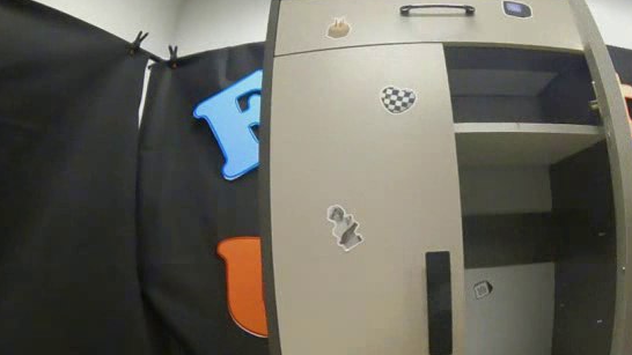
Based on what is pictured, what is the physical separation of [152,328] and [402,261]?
0.82 metres

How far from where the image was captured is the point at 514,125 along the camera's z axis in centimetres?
45.2

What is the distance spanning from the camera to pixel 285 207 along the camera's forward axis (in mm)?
470

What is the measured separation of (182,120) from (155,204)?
28.1 centimetres

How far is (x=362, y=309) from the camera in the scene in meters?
0.43

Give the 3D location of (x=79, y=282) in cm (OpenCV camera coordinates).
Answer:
(-57.2, 24.0, 71.4)

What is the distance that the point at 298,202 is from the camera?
0.47 meters

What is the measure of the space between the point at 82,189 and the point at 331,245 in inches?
27.50

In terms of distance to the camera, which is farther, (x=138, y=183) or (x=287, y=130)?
(x=138, y=183)

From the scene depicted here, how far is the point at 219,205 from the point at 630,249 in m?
0.90

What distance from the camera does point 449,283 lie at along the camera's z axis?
0.39 metres

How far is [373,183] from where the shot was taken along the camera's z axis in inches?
17.96

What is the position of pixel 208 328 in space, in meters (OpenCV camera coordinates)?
(-0.304, 0.441, 0.889)

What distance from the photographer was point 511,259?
25.99 inches

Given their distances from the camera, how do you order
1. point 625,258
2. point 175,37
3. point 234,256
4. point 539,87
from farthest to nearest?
point 175,37, point 234,256, point 539,87, point 625,258

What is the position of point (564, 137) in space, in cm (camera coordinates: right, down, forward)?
(35.2, -8.3, 45.0)

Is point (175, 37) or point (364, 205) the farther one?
point (175, 37)

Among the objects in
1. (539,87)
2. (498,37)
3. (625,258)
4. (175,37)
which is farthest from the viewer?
(175,37)

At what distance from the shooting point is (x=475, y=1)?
495mm

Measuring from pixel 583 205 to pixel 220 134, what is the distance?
897mm

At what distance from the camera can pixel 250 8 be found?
1.56 meters

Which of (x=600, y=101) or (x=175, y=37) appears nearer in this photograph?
(x=600, y=101)

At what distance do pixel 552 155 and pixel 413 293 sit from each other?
39.9 centimetres
